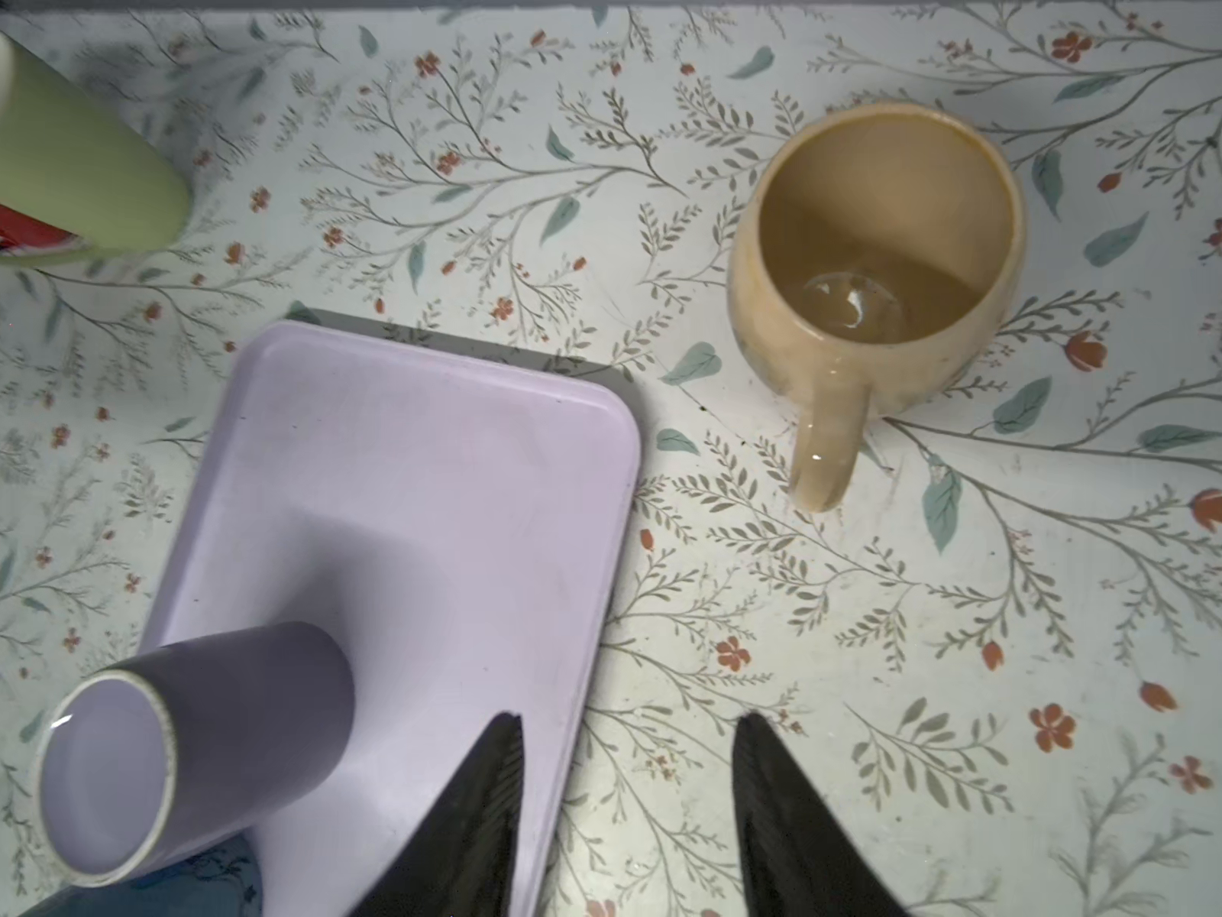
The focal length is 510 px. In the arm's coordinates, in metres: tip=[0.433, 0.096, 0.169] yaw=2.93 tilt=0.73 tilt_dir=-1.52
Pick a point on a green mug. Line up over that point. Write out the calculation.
Green mug: pixel (27, 147)
Going straight down, the gripper lands at: (697, 639)
Error right in the picture ~ -0.357 m
Error up in the picture ~ 0.247 m
Picture right, in the arm's axes = (cos(yaw), sin(yaw)) = (cos(2.93), sin(2.93)) = (-0.978, 0.210)
Picture up, in the arm's axes = (-sin(yaw), cos(yaw)) = (-0.210, -0.978)
Move = error right * picture right + error up * picture up = -0.357 * (-0.978, 0.210) + 0.247 * (-0.210, -0.978) = (0.297, -0.317) m
New position = tip + move = (0.433, 0.096) + (0.297, -0.317) = (0.730, -0.221) m
Distance to move = sqrt(0.297**2 + (-0.317)**2) = 0.434 m
Lined up before the move (within 0.02 m)? 0.434 >= 0.02, so no
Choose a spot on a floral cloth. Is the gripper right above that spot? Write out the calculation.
Floral cloth: pixel (1061, 663)
Going straight down, the gripper lands at: (697, 639)
Error right in the picture ~ 0.149 m
Error up in the picture ~ -0.006 m
Picture right, in the arm's axes = (cos(yaw), sin(yaw)) = (cos(2.93), sin(2.93)) = (-0.978, 0.210)
Picture up, in the arm's axes = (-sin(yaw), cos(yaw)) = (-0.210, -0.978)
Move = error right * picture right + error up * picture up = 0.149 * (-0.978, 0.210) + (-0.006) * (-0.210, -0.978) = (-0.144, 0.037) m
New position = tip + move = (0.433, 0.096) + (-0.144, 0.037) = (0.289, 0.133) m
Distance to move = sqrt((-0.144)**2 + 0.037**2) = 0.149 m
Lined up (within 0.02 m)? 0.149 >= 0.02, so no
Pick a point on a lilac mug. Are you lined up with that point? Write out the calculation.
Lilac mug: pixel (205, 730)
Going straight down, the gripper lands at: (697, 639)
Error right in the picture ~ -0.187 m
Error up in the picture ~ -0.028 m
Picture right, in the arm's axes = (cos(yaw), sin(yaw)) = (cos(2.93), sin(2.93)) = (-0.978, 0.210)
Picture up, in the arm's axes = (-sin(yaw), cos(yaw)) = (-0.210, -0.978)
Move = error right * picture right + error up * picture up = -0.187 * (-0.978, 0.210) + (-0.028) * (-0.210, -0.978) = (0.189, -0.012) m
New position = tip + move = (0.433, 0.096) + (0.189, -0.012) = (0.622, 0.084) m
Distance to move = sqrt(0.189**2 + (-0.012)**2) = 0.189 m
Lined up (within 0.02 m)? 0.189 >= 0.02, so no
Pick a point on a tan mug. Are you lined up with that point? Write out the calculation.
Tan mug: pixel (882, 234)
Going straight down, the gripper lands at: (697, 639)
Error right in the picture ~ 0.089 m
Error up in the picture ~ 0.162 m
Picture right, in the arm's axes = (cos(yaw), sin(yaw)) = (cos(2.93), sin(2.93)) = (-0.978, 0.210)
Picture up, in the arm's axes = (-sin(yaw), cos(yaw)) = (-0.210, -0.978)
Move = error right * picture right + error up * picture up = 0.089 * (-0.978, 0.210) + 0.162 * (-0.210, -0.978) = (-0.121, -0.140) m
New position = tip + move = (0.433, 0.096) + (-0.121, -0.140) = (0.312, -0.044) m
Distance to move = sqrt((-0.121)**2 + (-0.140)**2) = 0.185 m
Lined up (within 0.02 m)? 0.185 >= 0.02, so no
